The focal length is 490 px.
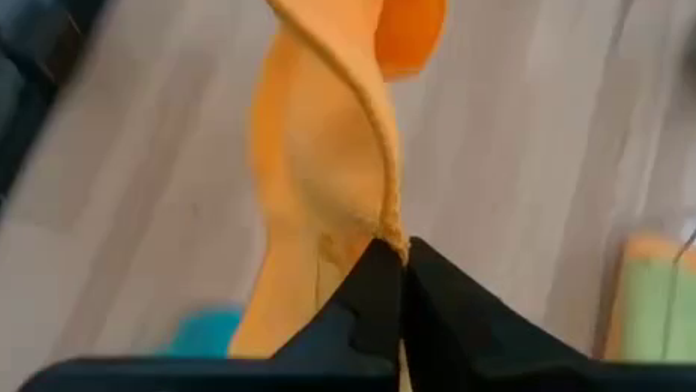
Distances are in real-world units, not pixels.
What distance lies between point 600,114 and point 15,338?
1.888ft

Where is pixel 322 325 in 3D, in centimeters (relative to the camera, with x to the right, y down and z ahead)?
(-0.4, 1.8, 6.9)

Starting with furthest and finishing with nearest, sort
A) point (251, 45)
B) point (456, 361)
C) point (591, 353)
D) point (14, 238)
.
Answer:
point (591, 353), point (251, 45), point (14, 238), point (456, 361)

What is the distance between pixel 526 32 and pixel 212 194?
362 millimetres

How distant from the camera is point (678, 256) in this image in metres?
0.490

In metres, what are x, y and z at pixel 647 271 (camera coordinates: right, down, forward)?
(0.287, 0.072, 0.467)

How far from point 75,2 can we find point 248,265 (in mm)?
247

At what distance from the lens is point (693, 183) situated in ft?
1.846

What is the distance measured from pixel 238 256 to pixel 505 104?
0.989 ft

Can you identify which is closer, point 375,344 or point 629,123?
point 375,344

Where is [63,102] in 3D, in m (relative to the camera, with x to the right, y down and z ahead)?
(-0.216, -0.071, 0.367)

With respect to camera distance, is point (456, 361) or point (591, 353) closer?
point (456, 361)

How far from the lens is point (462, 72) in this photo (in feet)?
1.572

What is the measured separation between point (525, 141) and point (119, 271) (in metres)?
0.391

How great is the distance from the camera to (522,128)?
49.5cm

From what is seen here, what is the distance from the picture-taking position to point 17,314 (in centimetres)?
34.5

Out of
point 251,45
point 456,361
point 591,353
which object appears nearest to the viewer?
point 456,361

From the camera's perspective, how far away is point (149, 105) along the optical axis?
0.386 m

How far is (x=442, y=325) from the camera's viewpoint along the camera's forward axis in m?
0.070

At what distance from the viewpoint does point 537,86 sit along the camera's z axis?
1.661 ft

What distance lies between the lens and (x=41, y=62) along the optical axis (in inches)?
13.26

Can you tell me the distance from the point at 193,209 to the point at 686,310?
0.467 metres

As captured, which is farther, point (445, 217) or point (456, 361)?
point (445, 217)
